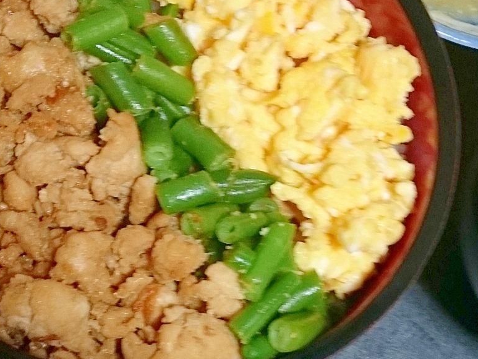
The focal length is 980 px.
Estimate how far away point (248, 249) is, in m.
0.277
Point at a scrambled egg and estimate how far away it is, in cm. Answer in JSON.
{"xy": [296, 85], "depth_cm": 28.7}
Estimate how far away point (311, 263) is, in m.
0.281
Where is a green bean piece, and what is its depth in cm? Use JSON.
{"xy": [269, 257], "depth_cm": 27.3}
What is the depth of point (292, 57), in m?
0.296
